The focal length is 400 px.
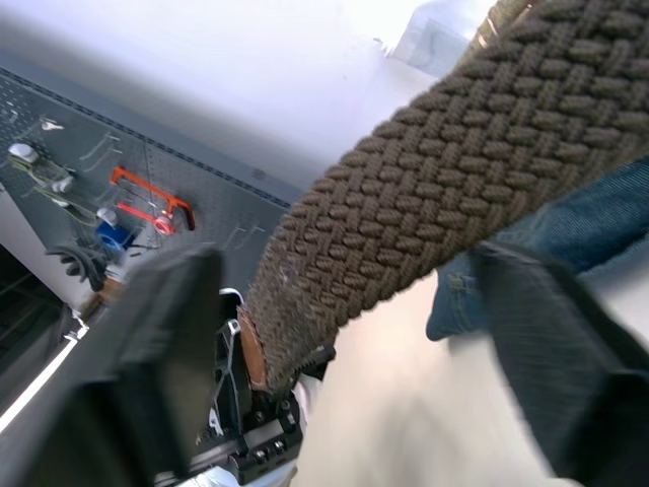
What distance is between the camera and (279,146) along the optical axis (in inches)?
36.55

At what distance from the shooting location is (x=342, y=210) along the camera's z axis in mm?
83

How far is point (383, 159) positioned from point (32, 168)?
1261 mm

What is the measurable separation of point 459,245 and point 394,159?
0.069ft

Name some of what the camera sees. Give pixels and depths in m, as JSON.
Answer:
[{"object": "woven strap", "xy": [426, 204], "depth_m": 0.077}]

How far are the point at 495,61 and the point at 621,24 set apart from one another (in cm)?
1.9

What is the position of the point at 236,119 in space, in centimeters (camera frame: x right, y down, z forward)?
(-19.8, -26.4, 90.2)

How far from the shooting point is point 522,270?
75 mm

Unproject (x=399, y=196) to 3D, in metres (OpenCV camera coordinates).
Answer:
(0.015, -0.008, 0.078)

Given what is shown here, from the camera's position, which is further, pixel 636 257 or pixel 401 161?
pixel 636 257

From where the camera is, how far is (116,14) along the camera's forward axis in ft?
2.617

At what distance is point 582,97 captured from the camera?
0.218 feet

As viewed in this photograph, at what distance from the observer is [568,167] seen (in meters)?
0.070

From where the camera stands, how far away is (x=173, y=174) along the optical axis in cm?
95.2

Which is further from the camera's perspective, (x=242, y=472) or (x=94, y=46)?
(x=94, y=46)

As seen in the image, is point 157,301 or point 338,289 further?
point 338,289

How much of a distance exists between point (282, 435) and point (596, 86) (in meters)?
0.199

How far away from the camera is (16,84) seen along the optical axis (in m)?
0.891
